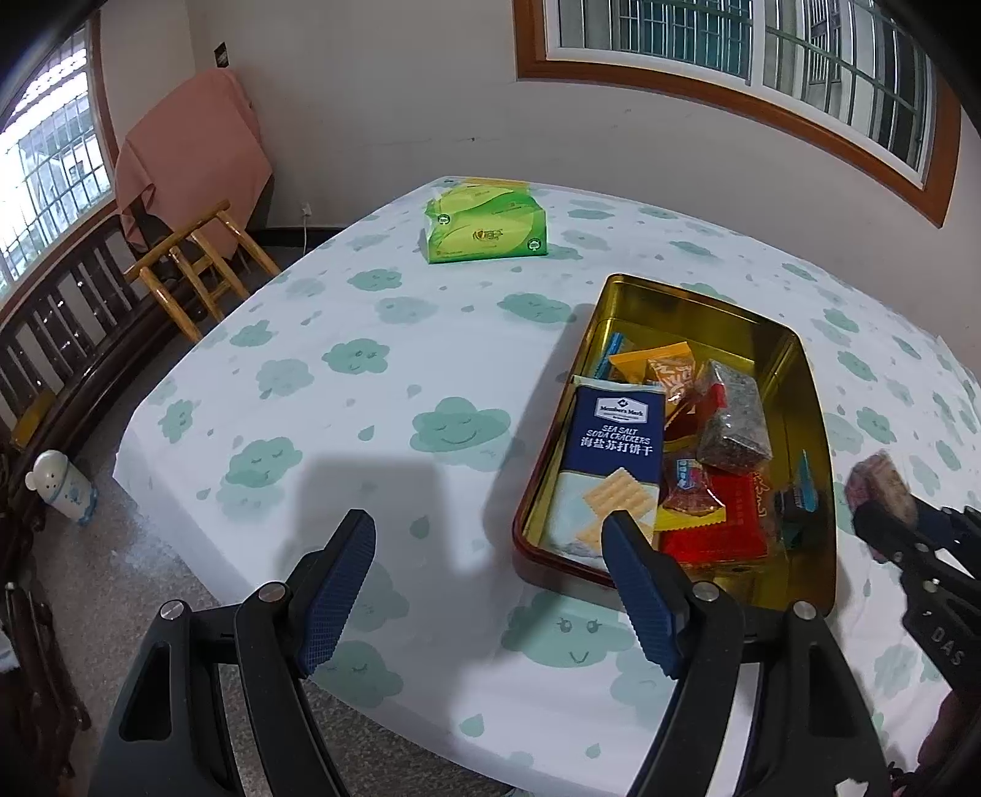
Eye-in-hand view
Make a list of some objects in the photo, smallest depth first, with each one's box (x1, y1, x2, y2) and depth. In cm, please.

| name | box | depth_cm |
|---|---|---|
| red snack packet | [659, 470, 769, 566] | 15.8 |
| blue cracker packet | [544, 376, 665, 569] | 18.7 |
| orange snack packet | [608, 341, 695, 418] | 21.9 |
| green tissue pack | [426, 178, 548, 263] | 37.0 |

